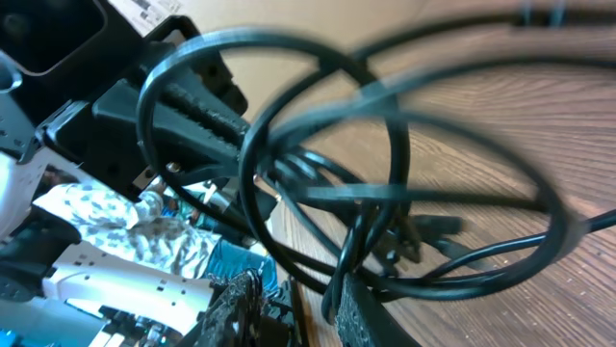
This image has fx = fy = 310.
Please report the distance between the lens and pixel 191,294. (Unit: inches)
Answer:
16.5 inches
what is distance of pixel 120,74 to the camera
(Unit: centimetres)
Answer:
14.9 centimetres
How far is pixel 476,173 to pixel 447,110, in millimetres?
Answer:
164 millimetres
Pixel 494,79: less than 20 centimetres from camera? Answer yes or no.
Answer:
No
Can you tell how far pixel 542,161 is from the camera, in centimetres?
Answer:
32.6 centimetres
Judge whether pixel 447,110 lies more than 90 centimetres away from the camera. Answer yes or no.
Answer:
No
